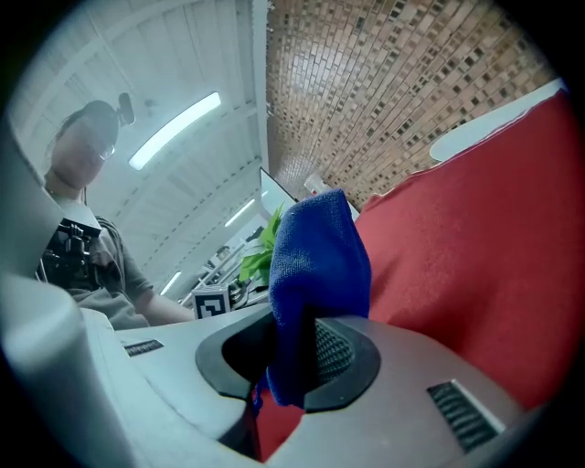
Need depth of the cloth at x=317, y=265 from the camera. (in feet) -> 0.3 ft
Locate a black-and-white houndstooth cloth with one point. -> black-and-white houndstooth cloth not visible
The spot at x=231, y=165 is how far from the camera, in feet? -> 10.5 ft
At what distance from the camera does the spot at x=289, y=181 appear, in feet? -> 10.9 ft
